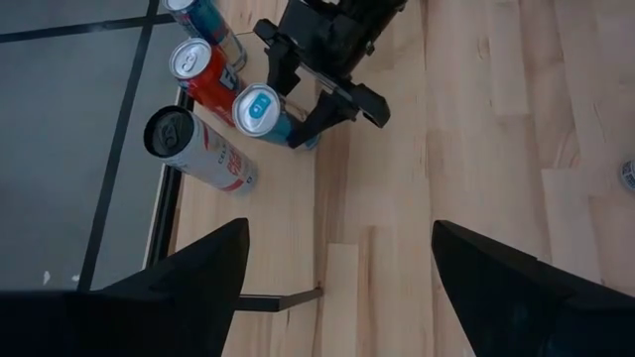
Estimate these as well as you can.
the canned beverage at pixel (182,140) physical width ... 53mm
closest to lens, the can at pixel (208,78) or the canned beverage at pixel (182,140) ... the canned beverage
